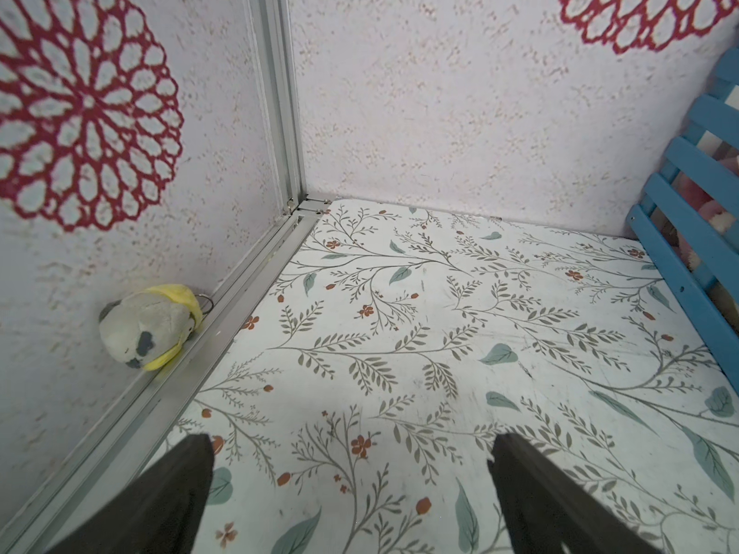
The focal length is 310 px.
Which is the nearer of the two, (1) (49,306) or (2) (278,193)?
(1) (49,306)

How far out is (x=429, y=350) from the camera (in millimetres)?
257

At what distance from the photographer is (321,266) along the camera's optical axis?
0.331 meters

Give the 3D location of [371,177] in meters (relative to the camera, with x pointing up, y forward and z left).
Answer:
(0.139, 0.457, -0.001)

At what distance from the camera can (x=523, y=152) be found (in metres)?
0.390

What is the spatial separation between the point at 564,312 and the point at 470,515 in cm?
19.1

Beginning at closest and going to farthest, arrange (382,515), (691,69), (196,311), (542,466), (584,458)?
(542,466), (382,515), (584,458), (196,311), (691,69)

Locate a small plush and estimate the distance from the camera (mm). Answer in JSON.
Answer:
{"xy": [149, 325], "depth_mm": 252}

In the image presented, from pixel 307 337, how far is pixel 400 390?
88mm

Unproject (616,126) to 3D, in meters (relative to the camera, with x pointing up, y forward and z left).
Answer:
(0.158, 0.353, -0.276)

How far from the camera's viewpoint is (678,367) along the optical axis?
0.250m

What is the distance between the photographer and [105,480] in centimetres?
19.2

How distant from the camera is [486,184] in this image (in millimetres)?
422

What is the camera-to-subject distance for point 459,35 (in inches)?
13.31

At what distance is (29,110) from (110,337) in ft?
0.498

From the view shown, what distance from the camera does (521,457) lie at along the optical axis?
8.3 centimetres

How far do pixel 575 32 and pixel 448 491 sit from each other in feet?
1.336

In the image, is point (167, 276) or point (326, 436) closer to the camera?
point (326, 436)
